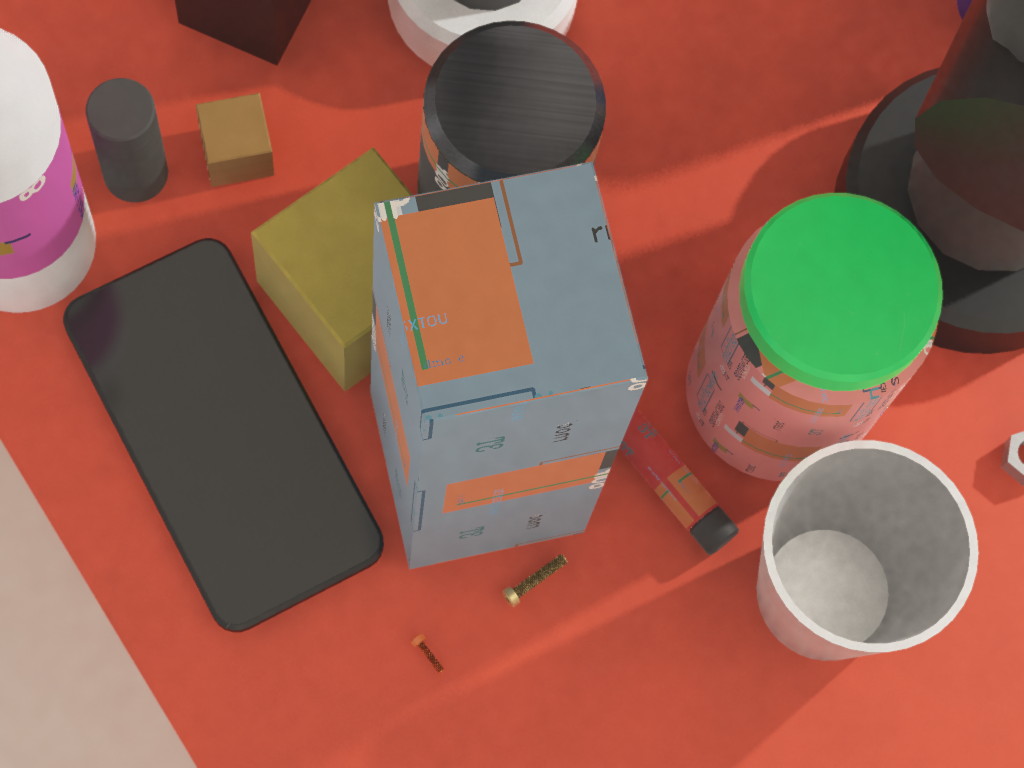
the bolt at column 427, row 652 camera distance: 875 mm
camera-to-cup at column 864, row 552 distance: 898 mm
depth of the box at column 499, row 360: 696 mm
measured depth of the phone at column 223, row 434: 891 mm
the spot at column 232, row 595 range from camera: 872 mm
